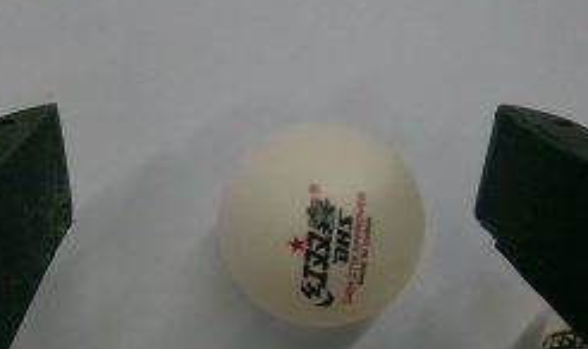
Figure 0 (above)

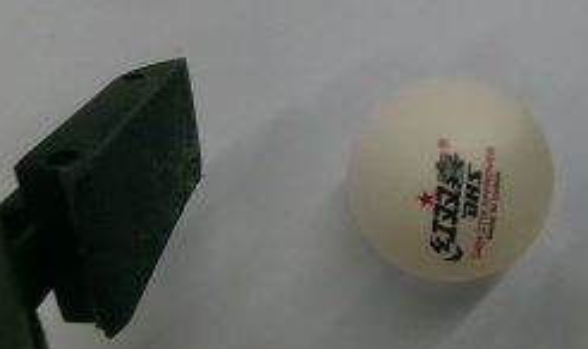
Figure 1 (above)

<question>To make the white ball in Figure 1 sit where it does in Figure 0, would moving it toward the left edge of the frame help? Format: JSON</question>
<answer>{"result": "yes"}</answer>
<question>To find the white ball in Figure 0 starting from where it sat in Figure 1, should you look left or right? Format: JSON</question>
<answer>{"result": "left"}</answer>
